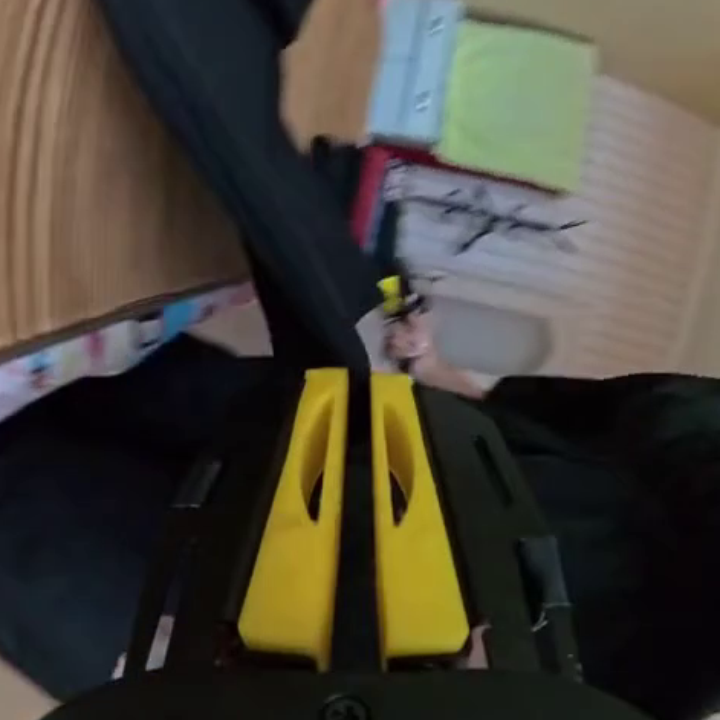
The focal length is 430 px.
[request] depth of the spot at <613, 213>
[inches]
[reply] I'd estimate 105 inches.
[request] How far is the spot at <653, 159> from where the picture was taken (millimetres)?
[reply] The depth is 2543 millimetres.
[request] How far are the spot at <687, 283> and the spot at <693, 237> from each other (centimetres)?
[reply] About 37 centimetres apart.
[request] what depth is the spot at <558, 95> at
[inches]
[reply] Somewhere near 86 inches.
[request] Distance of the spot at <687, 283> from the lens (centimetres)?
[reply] Roughly 277 centimetres.
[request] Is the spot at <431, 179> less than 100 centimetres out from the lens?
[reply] no
